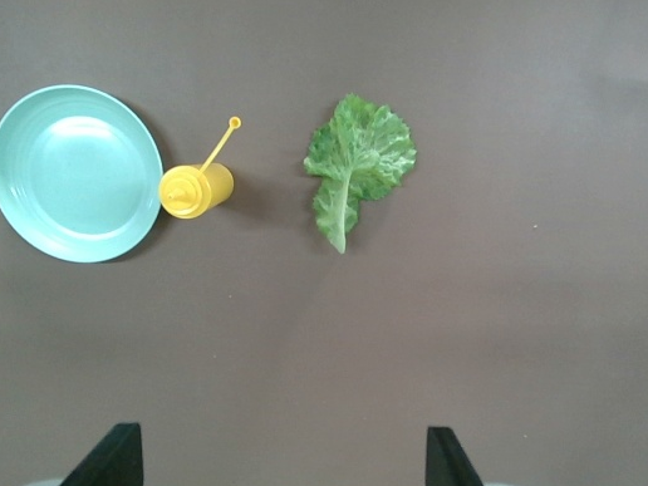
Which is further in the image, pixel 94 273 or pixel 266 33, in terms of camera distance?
pixel 94 273

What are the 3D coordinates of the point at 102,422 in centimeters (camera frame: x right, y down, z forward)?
(-29.5, 23.9, 63.1)

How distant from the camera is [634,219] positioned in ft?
1.923

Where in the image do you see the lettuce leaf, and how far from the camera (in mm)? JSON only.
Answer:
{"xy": [356, 165], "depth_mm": 553}

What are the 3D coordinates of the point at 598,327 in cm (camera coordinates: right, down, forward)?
(34.7, 10.7, 61.0)

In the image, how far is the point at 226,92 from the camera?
0.559 metres

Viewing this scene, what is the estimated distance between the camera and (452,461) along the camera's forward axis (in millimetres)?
123

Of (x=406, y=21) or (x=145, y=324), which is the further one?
(x=145, y=324)

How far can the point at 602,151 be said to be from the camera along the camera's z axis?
22.52 inches

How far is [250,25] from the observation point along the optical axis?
54.7 cm

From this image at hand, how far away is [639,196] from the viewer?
1.907 feet

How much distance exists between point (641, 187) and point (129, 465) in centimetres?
63.2

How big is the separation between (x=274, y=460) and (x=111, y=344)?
0.865 feet

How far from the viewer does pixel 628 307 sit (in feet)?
1.986

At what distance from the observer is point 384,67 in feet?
1.821

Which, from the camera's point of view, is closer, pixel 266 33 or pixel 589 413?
pixel 266 33

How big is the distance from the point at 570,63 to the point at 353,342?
412mm

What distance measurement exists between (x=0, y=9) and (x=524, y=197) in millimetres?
634
